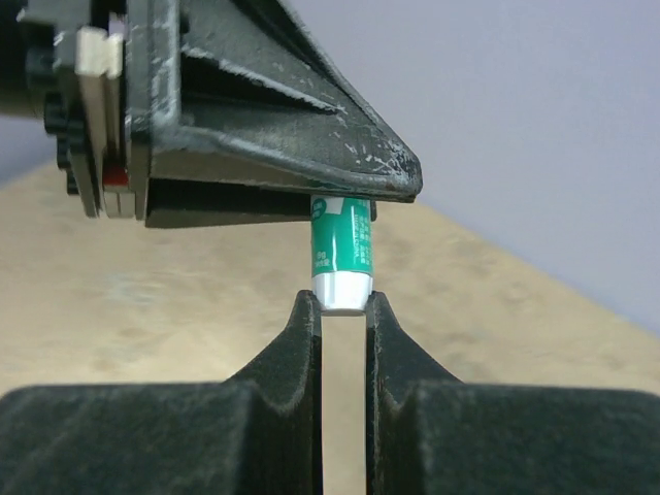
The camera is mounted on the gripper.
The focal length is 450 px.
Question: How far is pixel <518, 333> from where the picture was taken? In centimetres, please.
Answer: I'd estimate 50 centimetres.

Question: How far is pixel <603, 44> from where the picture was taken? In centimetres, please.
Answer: I'd estimate 39 centimetres.

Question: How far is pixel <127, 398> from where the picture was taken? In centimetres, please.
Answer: I'd estimate 3 centimetres.

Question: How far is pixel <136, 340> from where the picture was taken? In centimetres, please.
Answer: I'd estimate 45 centimetres.

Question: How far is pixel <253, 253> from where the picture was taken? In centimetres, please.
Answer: I'd estimate 53 centimetres.

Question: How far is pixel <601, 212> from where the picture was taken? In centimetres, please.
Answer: I'd estimate 48 centimetres.

